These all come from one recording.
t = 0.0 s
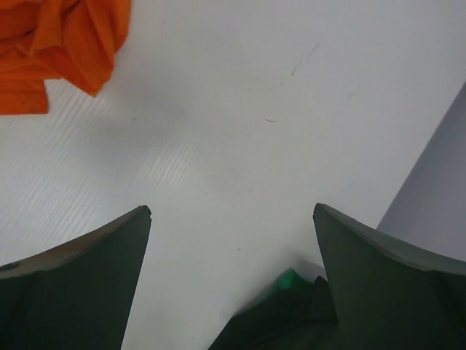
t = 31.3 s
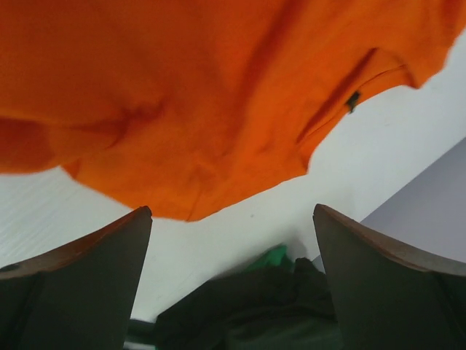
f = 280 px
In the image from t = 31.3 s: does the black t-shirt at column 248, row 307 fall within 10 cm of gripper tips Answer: no
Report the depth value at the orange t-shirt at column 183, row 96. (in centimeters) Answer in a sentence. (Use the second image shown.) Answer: Looking through the camera, the orange t-shirt at column 183, row 96 is about 18.5 cm away.
